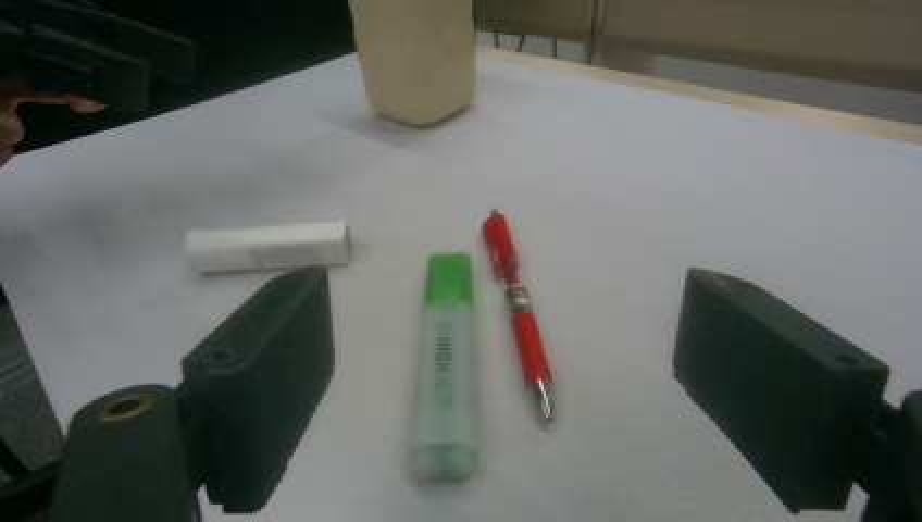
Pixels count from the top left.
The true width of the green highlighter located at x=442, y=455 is 0.9 inches.
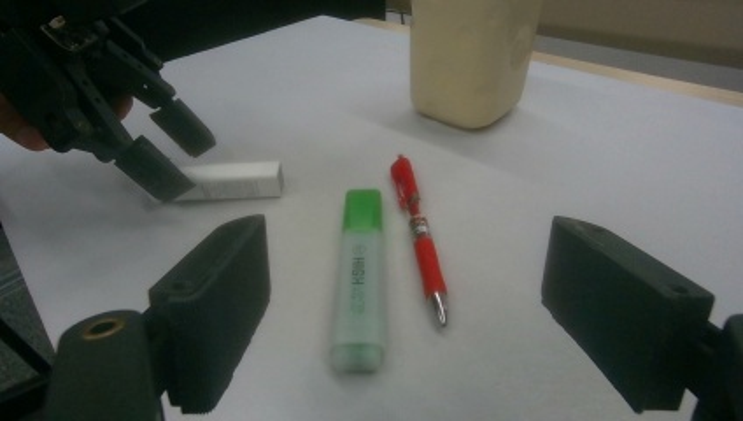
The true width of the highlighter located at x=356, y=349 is 0.8 inches.
